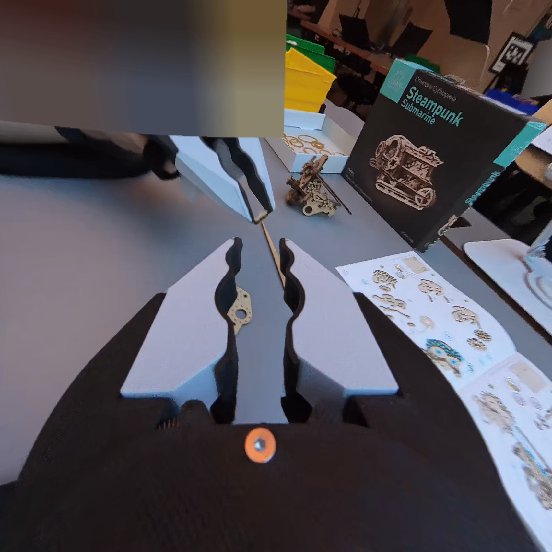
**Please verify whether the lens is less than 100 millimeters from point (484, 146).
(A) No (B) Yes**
A

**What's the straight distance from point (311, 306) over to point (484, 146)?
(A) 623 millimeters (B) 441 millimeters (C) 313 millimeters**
C

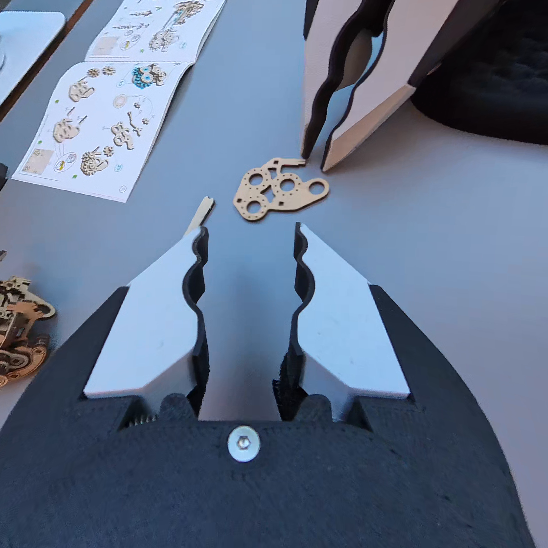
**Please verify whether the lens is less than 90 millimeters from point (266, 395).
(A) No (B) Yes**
A

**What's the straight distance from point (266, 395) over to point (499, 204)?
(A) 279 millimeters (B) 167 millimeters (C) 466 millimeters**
B

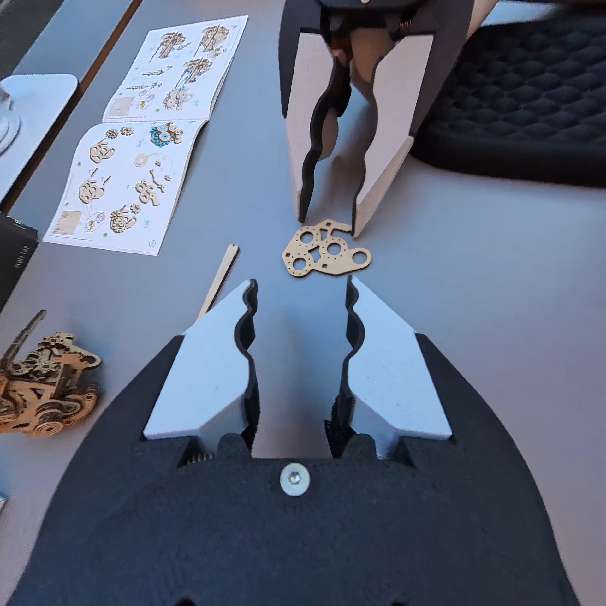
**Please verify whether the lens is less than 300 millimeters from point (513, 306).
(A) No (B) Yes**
B

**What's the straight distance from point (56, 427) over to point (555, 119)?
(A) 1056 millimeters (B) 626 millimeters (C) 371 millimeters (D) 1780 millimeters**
C

